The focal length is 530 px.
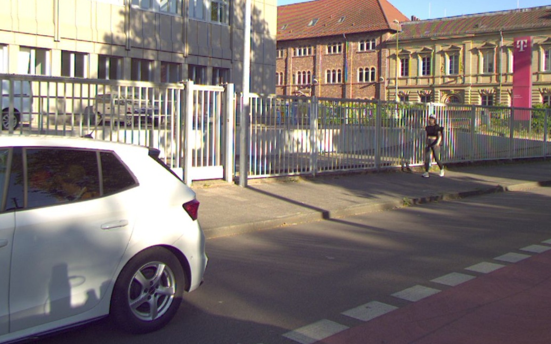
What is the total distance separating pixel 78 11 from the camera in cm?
2804

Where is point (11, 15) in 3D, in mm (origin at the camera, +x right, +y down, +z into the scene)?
(-13464, -7671, 25086)

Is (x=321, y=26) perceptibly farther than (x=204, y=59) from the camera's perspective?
Yes

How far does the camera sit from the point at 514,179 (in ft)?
47.6

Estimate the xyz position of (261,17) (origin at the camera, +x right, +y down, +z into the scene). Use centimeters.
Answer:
(-112, -1156, 4015)

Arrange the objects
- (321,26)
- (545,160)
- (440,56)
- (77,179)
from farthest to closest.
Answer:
1. (321,26)
2. (440,56)
3. (545,160)
4. (77,179)

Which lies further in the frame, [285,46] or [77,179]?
[285,46]

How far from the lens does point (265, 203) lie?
916cm

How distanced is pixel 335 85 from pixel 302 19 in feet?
36.7

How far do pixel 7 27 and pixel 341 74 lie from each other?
45737mm

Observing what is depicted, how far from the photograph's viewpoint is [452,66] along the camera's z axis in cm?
5693

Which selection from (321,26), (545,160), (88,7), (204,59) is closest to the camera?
(545,160)

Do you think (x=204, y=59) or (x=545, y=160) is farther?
(x=204, y=59)

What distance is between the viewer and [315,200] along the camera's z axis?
9802 mm

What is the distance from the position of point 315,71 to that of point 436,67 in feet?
51.6

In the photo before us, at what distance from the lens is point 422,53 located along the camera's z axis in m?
58.7

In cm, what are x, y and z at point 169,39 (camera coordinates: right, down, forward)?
(-689, -826, 3323)

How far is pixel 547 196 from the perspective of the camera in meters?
12.0

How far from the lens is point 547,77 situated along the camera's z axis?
51.3 meters

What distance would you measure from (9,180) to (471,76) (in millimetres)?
57555

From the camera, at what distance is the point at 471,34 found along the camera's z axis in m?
55.1

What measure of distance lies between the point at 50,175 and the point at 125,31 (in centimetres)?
2878

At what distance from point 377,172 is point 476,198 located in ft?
10.6
